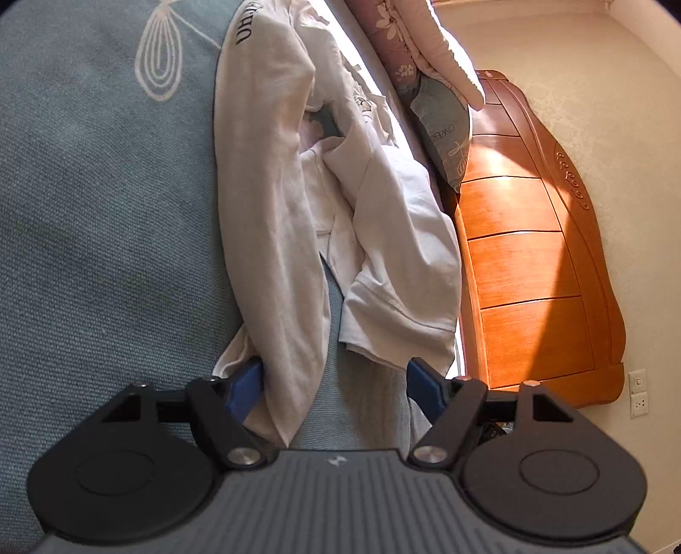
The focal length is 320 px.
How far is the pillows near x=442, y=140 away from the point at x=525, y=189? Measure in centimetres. 42.4
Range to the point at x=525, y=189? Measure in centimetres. 105.0
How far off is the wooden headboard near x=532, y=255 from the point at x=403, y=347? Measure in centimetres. 94.7
